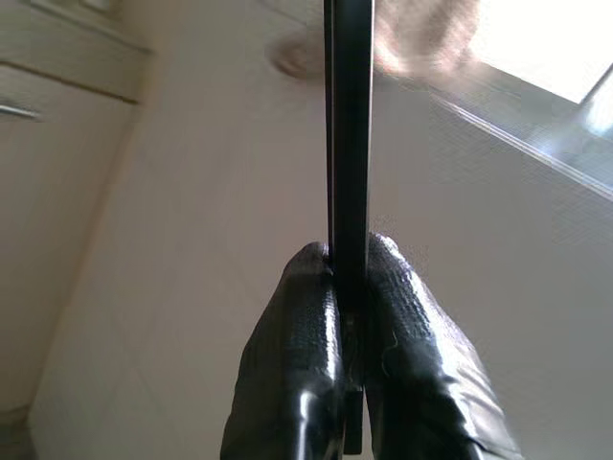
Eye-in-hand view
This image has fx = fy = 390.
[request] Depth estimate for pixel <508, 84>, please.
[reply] Approx. 32.8 centimetres
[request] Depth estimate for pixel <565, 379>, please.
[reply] Approx. 22.0 centimetres
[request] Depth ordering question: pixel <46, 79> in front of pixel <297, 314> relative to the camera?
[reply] No
